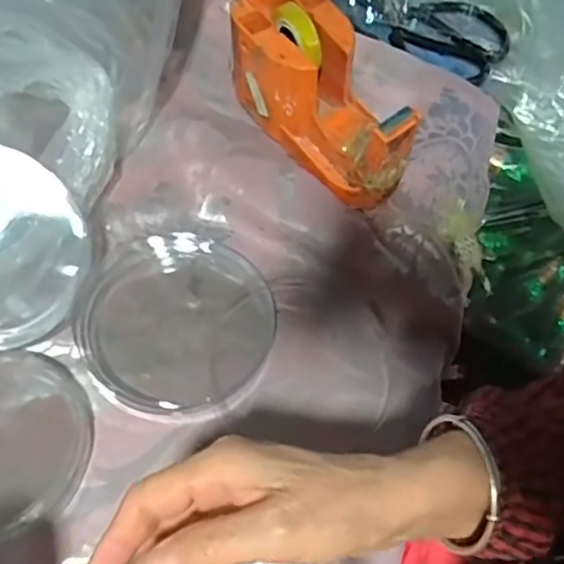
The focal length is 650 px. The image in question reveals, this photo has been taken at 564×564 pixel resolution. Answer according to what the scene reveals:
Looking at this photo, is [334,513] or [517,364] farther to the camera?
[517,364]

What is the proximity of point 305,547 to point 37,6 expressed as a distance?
40.2cm

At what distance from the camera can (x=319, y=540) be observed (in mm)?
236

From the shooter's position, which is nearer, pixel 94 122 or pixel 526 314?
pixel 94 122

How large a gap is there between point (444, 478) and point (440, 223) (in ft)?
0.80

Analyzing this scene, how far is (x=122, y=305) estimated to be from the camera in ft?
1.58

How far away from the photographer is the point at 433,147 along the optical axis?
512mm

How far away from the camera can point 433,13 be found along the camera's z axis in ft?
1.99

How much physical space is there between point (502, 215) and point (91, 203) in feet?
1.35

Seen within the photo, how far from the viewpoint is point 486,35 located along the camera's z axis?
596 mm

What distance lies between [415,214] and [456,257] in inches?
1.73

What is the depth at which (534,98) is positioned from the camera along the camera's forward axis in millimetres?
567

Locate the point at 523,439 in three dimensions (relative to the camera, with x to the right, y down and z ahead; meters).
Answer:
(0.109, 0.071, 0.281)

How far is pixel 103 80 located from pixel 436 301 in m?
0.28

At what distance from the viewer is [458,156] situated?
0.51 meters

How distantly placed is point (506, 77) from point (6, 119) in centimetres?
40.6

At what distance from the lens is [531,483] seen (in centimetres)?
27.5

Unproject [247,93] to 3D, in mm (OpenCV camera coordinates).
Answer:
(-26, -149, 541)

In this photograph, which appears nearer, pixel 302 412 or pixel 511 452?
pixel 511 452

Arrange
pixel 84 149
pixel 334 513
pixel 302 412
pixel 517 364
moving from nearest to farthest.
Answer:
pixel 334 513 → pixel 302 412 → pixel 84 149 → pixel 517 364

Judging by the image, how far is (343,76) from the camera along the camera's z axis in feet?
1.64

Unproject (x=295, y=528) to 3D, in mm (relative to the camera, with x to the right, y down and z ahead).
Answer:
(5, 91, 235)

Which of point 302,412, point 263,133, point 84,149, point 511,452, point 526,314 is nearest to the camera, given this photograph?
point 511,452
